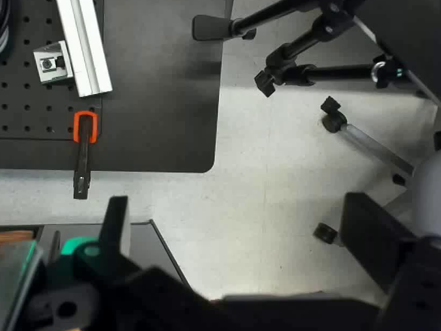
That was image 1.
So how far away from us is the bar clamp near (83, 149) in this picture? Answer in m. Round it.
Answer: 0.6
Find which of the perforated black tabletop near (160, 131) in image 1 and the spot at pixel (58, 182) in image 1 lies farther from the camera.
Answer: spot at pixel (58, 182) in image 1
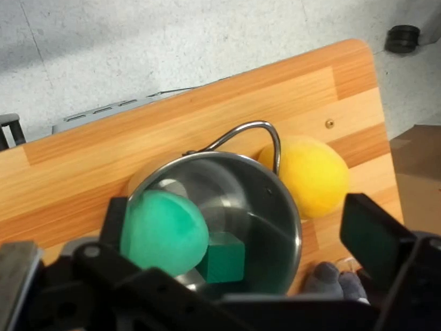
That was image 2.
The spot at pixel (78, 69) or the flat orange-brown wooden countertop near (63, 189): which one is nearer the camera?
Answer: flat orange-brown wooden countertop near (63, 189)
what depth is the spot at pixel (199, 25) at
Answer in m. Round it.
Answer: 0.9
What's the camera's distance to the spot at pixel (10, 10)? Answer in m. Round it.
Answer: 0.7
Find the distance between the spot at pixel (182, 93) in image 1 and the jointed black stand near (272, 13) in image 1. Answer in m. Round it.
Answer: 0.2
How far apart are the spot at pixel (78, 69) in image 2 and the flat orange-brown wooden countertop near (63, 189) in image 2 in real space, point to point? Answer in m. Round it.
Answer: 0.6
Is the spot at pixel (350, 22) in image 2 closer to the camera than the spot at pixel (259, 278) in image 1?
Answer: yes
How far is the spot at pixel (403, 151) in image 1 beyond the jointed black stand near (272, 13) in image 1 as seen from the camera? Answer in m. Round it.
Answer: 1.0
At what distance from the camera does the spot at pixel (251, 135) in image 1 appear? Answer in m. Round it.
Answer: 1.3
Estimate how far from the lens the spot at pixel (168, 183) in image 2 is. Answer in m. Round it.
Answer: 0.3
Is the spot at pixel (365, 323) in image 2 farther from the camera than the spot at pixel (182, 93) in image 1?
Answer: no
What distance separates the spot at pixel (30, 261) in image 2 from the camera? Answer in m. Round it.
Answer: 0.1
